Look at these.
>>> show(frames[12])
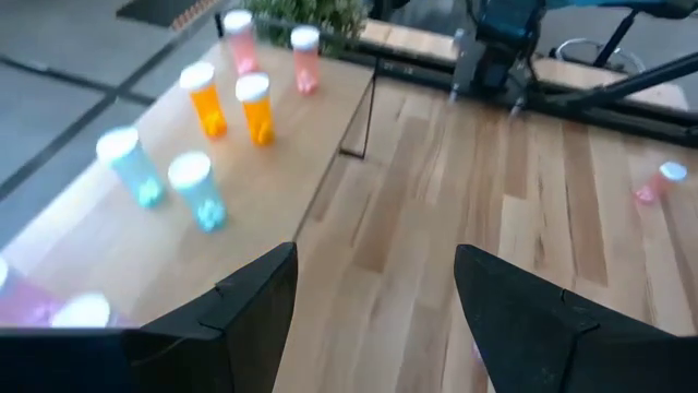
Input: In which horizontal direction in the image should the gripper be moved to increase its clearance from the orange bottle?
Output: Right
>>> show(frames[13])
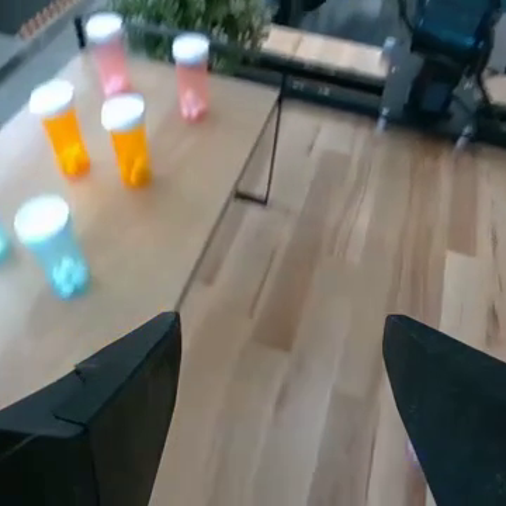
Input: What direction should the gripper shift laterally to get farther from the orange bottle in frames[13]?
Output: Right
